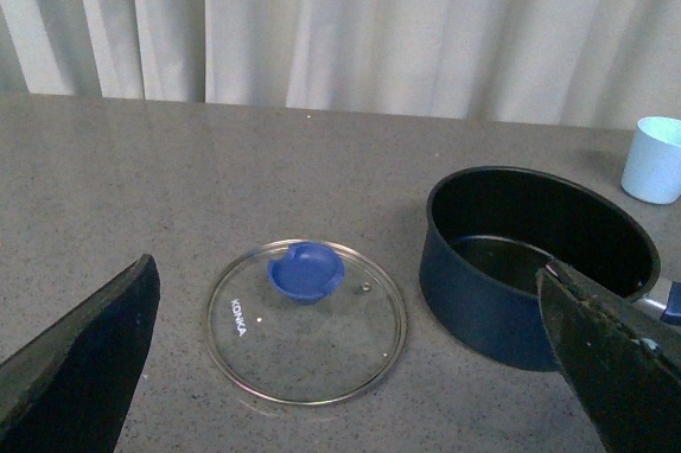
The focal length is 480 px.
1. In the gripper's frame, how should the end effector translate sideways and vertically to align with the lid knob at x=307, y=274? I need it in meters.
Shift 0.003m to the left and 0.186m down.
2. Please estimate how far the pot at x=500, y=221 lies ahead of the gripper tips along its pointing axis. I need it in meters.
Looks like 0.305m.
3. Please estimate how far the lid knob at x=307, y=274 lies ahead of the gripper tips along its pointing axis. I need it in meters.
Looks like 0.208m.
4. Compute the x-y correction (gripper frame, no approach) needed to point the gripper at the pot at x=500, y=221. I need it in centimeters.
The gripper should go 19.0cm to the right and 20.5cm down.
